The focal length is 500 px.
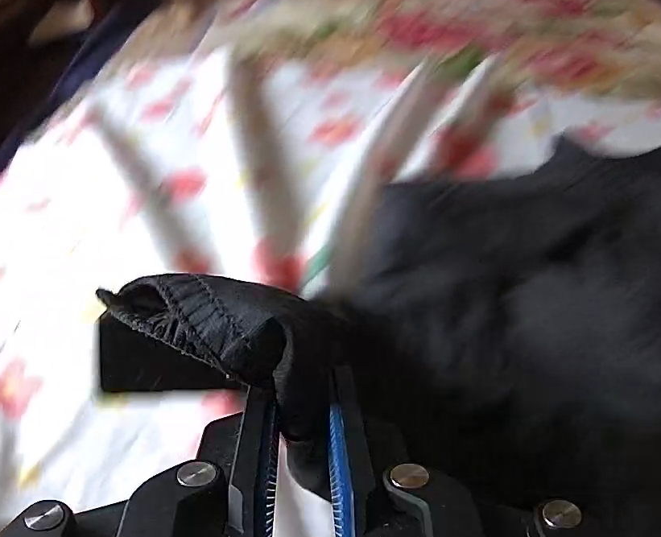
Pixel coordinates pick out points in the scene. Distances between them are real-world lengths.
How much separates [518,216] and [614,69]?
469 mm

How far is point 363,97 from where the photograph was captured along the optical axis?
504 mm

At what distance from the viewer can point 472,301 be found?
0.263 m

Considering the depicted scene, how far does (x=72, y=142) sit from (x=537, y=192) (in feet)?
1.463

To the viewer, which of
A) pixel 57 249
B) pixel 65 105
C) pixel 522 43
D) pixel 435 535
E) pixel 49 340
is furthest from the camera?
pixel 522 43

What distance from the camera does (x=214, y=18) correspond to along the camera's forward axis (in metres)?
0.790

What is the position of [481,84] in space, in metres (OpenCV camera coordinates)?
(0.176, -0.210, 0.528)

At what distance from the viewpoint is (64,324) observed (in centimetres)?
28.6

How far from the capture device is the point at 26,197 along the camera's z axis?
0.403 metres

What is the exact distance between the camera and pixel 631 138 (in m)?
0.451

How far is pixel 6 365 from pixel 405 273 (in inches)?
10.00

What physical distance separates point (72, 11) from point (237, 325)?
1015mm

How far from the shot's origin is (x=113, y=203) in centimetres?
37.8

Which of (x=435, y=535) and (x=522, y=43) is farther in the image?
(x=522, y=43)

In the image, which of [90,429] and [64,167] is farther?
[64,167]

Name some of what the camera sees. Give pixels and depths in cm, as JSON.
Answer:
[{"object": "bedsheet", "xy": [48, 283], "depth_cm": 31.6}, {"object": "sleeve cuff", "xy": [208, 322], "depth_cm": 13.4}]

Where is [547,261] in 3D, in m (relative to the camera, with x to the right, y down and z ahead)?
(0.135, -0.004, 0.291)

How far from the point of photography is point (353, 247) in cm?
31.3
